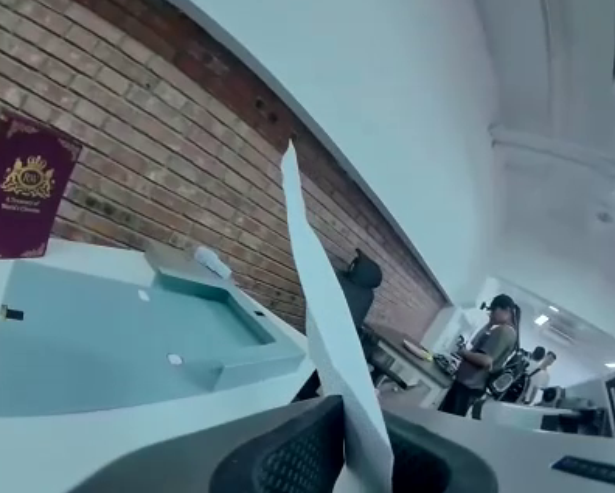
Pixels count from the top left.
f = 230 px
Seen from the camera, the point at [553, 339] lies at a depth of 2.8 m.
Seen from the camera, the point at [496, 212] lies at a depth of 2.5 m.
Seen from the camera, the point at [309, 100] lies at a depth of 0.8 m.
Seen from the camera, the point at [390, 167] lies at a depth of 1.1 m.
Seen from the camera, the point at [426, 336] lies at a depth of 2.9 m.
Seen from the camera, the point at [345, 209] lies at a depth of 1.3 m.
In the real scene, the point at [309, 100] and the point at [426, 336] are separated by 3.2 m, point to point.
The distance between the lens and the point at [194, 235] is 0.9 m.
